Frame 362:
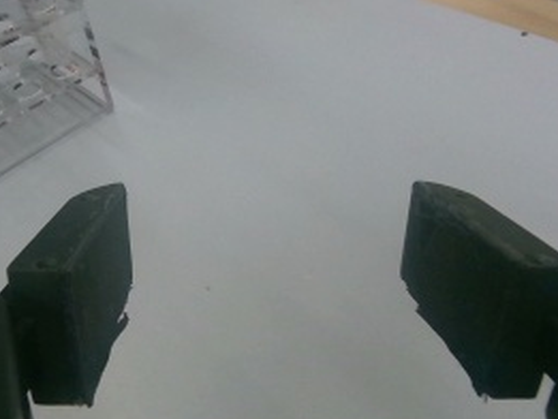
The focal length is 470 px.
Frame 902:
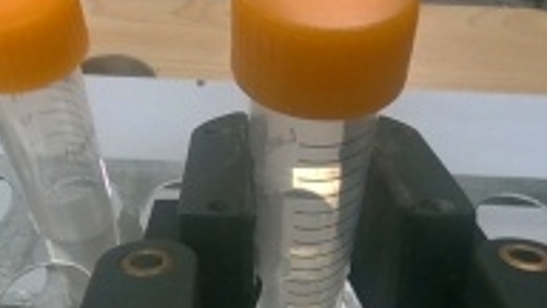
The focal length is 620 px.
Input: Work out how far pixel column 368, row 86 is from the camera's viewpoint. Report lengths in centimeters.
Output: about 6.4 cm
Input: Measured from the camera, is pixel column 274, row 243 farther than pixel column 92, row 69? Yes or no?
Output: no
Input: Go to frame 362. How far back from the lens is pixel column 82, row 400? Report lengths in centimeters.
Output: about 7.2 cm
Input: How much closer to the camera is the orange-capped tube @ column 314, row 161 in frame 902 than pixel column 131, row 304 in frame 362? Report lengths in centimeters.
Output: 12.5 cm
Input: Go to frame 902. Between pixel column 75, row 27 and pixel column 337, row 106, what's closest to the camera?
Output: pixel column 337, row 106
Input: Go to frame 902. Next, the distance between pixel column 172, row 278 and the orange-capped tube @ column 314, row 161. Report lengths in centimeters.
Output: about 2.1 cm
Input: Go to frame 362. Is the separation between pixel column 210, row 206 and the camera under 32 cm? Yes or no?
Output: yes
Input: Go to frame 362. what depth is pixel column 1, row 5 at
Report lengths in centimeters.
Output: about 21.8 cm
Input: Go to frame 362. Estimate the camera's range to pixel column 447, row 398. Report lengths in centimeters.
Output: about 17.8 cm
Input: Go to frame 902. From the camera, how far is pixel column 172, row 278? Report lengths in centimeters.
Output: about 6.8 cm
